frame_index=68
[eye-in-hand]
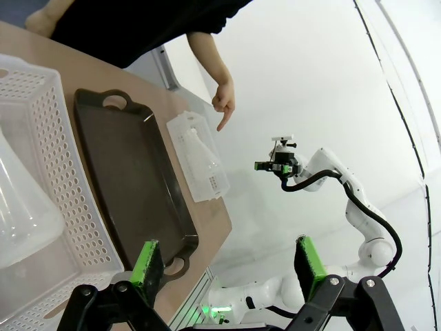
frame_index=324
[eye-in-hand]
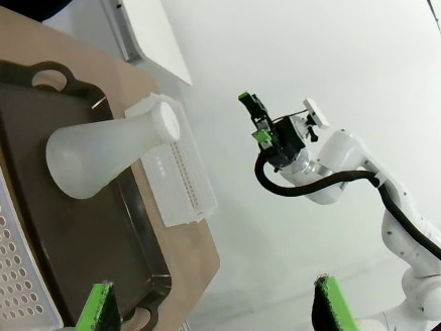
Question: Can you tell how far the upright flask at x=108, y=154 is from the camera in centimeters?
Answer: about 43.9 centimeters

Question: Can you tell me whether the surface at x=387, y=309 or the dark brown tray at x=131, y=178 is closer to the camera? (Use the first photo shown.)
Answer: the surface at x=387, y=309

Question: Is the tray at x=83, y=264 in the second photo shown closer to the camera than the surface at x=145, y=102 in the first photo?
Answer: yes

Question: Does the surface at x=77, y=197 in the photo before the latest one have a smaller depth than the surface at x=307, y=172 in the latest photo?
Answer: yes

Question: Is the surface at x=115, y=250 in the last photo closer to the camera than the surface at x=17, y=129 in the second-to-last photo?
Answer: no

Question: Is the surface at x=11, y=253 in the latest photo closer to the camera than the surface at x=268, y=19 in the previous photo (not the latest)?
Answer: yes

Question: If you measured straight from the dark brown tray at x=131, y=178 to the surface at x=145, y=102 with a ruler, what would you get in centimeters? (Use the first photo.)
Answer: about 28.4 centimeters

